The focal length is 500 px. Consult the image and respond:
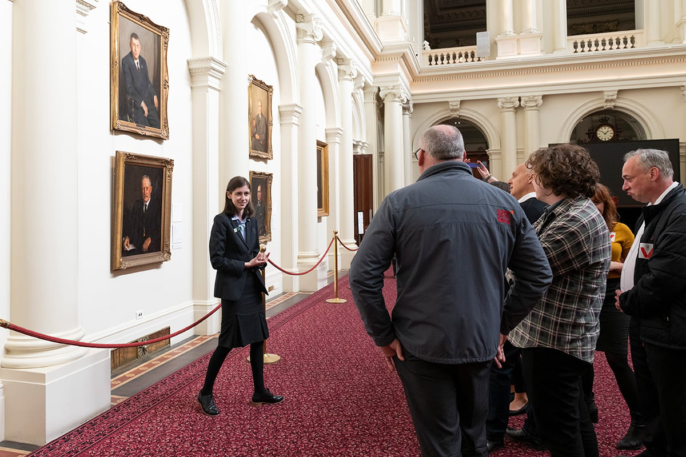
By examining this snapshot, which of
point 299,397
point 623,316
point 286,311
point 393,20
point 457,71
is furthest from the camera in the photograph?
point 457,71

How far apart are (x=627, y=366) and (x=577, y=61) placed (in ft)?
54.3

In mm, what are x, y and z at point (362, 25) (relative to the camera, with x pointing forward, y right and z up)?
(12594, 487, 5152)

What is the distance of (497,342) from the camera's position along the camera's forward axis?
207cm

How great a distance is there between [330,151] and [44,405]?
9386mm

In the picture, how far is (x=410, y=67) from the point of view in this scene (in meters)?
16.9

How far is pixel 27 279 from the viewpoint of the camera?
135 inches

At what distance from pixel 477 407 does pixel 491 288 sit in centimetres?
50

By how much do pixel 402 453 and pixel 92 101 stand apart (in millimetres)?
4085

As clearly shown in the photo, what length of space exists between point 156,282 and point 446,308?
450 cm

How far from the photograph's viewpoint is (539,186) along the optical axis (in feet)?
8.34

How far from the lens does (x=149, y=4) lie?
5.59 m

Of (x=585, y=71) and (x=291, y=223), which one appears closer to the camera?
(x=291, y=223)

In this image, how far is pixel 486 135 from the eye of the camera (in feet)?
60.2

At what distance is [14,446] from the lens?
10.8ft

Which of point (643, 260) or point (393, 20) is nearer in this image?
point (643, 260)

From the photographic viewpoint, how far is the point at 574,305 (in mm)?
2352

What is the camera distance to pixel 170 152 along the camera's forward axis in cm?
592

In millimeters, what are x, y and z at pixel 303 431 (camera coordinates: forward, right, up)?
(3543, -280, -1453)

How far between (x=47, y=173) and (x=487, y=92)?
16.9 meters

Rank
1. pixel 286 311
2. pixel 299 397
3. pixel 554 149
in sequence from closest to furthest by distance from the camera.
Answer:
pixel 554 149 → pixel 299 397 → pixel 286 311

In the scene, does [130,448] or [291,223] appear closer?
[130,448]

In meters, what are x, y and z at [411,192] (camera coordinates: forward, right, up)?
(2.05, 0.28, 0.15)
